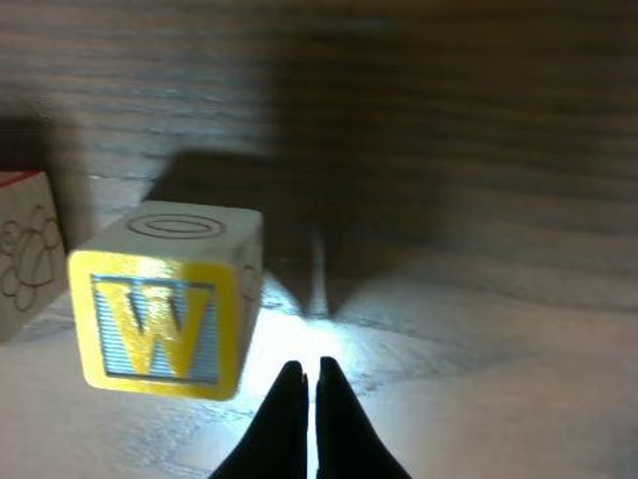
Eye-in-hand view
camera range to point x=265, y=135 - 9 cm
camera range to point x=84, y=442 - 13 cm
camera range to point x=471, y=229 - 10 cm
camera range to point x=609, y=435 - 12 cm
camera range to point x=544, y=186 - 10 cm
camera range to point x=301, y=200 - 10 cm
